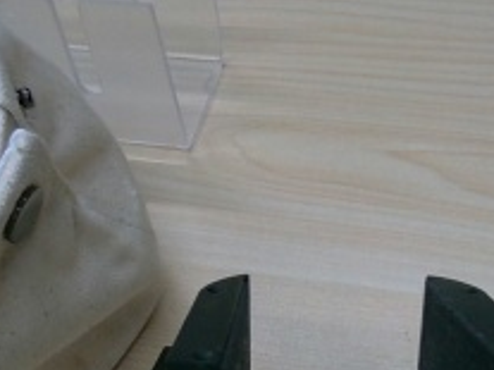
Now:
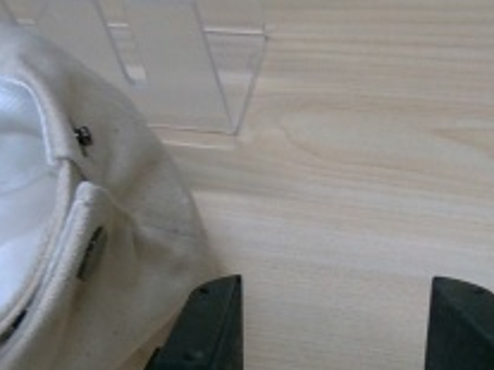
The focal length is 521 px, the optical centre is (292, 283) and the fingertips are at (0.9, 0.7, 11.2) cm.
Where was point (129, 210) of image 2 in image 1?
[72, 187]
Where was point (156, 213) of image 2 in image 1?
[101, 200]
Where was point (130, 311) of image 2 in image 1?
[65, 294]
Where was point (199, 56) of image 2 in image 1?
[157, 73]
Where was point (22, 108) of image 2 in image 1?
out of view
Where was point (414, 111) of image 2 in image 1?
[366, 133]
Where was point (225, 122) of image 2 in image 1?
[180, 138]
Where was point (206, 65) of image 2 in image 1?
[164, 82]
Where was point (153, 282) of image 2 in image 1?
[94, 268]
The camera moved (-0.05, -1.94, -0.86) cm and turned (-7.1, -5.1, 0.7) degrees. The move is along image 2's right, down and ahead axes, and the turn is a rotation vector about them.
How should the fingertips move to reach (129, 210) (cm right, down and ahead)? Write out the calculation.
Same point in image 1: (72, 187)
Lens distortion: small
Without the rotation = (72, 187) rotated by (7.1, 5.1, -0.7) degrees = (118, 125)
Shift in y = 125 − 210 = -85 px
Pixels from centre = 125 − 283 = -158 px
Depth = (focal length × move down − pixels from centre × move ahead) / shift = (521 × (-1.94) − (-158) × (-0.86)) / (-85) = (-1010.74 − 135.88) / (-85) = -1146.62 / (-85) = 13.5 cm
Right of the camera = (x − centre x) × depth / focal length = (129 − 292) × 13.5 / 521 = -4.2 cm
Down from the camera = (y − centre y) × depth / focal length = (210 − 283) × 13.5 / 521 = -1.9 cm
From the fingertips = (right, down, depth) − fingertips = (-4.2, -1.9, 13.5) − (0.9, 0.7, 11.2) = (-5.1, -2.6, 2.3) cm
Between the fingers? no
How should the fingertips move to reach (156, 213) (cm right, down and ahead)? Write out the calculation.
Same point in image 1: (101, 200)
Lens distortion: small
Without the rotation = (101, 200) rotated by (7.1, 5.1, -0.7) degrees = (146, 138)
Shift in y = 138 − 213 = -75 px
Pixels from centre = 138 − 283 = -145 px
Depth = (focal length × move down − pixels from centre × move ahead) / shift = (521 × (-1.94) − (-145) × (-0.86)) / (-75) = (-1010.74 − 124.7) / (-75) = -1135.44 / (-75) = 15.1 cm
Right of the camera = (x − centre x) × depth / focal length = (156 − 292) × 15.1 / 521 = -3.9 cm
Down from the camera = (y − centre y) × depth / focal length = (213 − 283) × 15.1 / 521 = -2.0 cm
From the fingertips = (right, down, depth) − fingertips = (-3.9, -2.0, 15.1) − (0.9, 0.7, 11.2) = (-4.8, -2.7, 3.9) cm
Between the fingers? no
